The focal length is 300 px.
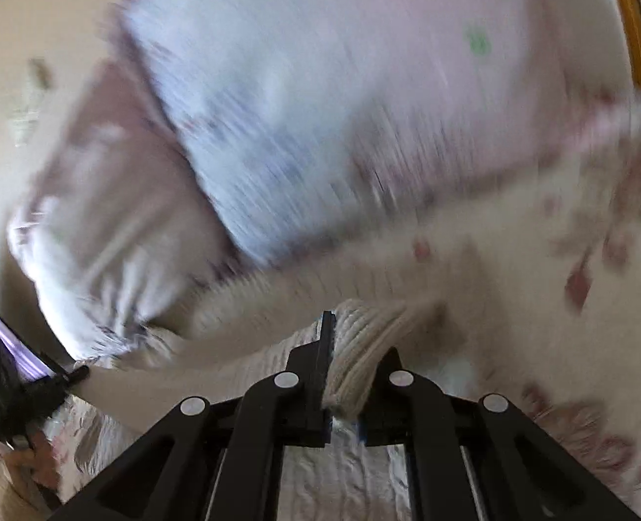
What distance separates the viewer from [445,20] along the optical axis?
0.16m

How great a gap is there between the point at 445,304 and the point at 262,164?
188 mm

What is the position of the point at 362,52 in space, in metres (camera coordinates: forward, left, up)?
(0.185, -0.028, 0.152)

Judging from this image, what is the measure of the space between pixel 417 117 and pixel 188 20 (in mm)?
231

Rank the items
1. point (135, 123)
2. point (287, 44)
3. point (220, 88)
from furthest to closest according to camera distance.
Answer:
point (135, 123) > point (220, 88) > point (287, 44)

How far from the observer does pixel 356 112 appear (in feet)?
0.70

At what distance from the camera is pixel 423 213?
267 mm

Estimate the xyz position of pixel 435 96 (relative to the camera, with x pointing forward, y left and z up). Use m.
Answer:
(0.193, -0.085, 0.123)

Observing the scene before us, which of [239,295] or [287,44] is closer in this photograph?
[287,44]

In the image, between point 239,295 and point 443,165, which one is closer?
point 443,165

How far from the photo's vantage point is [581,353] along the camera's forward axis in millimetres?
111

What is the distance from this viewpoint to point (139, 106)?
0.27 meters

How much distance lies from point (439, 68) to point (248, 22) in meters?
0.16

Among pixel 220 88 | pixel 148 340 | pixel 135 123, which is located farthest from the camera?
pixel 148 340

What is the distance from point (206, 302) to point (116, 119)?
24.3 cm

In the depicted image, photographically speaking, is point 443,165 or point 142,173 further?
point 142,173

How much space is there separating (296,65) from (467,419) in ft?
0.80

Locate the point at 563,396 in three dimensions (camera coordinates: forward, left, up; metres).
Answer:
(0.104, -0.118, -0.070)

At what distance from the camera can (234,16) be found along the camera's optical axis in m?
0.19

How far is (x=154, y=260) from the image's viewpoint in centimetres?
31.3

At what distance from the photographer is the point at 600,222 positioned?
14.6 centimetres

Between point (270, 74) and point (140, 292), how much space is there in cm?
28.2

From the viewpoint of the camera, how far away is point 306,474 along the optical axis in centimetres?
14.6
